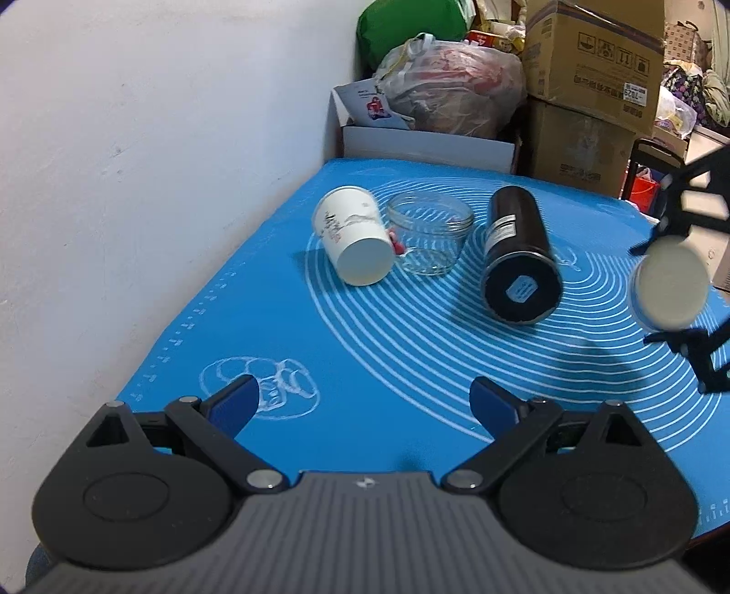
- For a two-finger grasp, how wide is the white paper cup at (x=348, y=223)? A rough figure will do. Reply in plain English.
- The span of the white paper cup at (x=348, y=223) from edge to edge is 6 cm.
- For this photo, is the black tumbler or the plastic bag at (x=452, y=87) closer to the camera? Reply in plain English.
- When the black tumbler and the plastic bag at (x=452, y=87) are compared by distance to the camera, the closer is the black tumbler.
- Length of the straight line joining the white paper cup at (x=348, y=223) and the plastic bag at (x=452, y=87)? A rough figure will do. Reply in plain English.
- Measured point to point, the white paper cup at (x=348, y=223) and the plastic bag at (x=452, y=87) are 57 cm apart.
